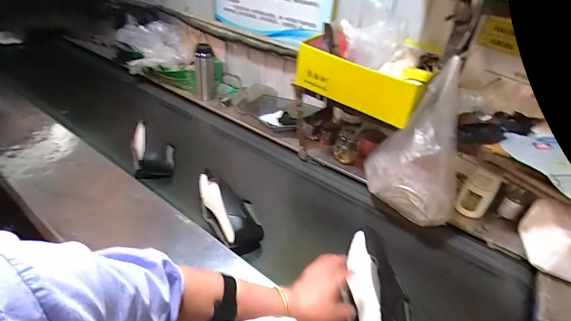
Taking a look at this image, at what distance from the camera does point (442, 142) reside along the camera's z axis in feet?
2.469

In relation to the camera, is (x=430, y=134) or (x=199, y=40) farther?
(x=199, y=40)

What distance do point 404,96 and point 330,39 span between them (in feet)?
0.880

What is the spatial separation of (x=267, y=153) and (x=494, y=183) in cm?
74.8

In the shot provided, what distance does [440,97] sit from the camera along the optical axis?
703mm

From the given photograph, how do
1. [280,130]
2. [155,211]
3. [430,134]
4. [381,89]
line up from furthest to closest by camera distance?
[280,130] → [381,89] → [155,211] → [430,134]

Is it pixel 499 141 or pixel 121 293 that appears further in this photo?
pixel 499 141

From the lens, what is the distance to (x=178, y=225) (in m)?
0.775

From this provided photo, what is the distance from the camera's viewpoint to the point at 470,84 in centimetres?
90.2

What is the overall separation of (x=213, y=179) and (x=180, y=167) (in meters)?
0.691

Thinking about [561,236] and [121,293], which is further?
[561,236]

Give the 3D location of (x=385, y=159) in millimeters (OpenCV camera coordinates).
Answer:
(278, -2, 885)

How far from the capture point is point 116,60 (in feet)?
5.260

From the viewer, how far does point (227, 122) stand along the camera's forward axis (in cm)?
127.2

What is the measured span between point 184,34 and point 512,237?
1.454 metres

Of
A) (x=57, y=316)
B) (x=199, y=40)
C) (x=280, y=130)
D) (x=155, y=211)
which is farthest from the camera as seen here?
(x=199, y=40)

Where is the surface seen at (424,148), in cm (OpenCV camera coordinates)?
(31.0, -2.6, 70.8)

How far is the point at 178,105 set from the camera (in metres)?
1.332

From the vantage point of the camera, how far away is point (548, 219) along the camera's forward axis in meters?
0.809

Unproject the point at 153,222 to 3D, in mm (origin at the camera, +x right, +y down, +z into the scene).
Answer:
(-335, 158, 806)

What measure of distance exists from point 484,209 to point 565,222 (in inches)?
6.84

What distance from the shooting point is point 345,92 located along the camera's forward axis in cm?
91.8

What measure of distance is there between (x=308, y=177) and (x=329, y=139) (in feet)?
0.562
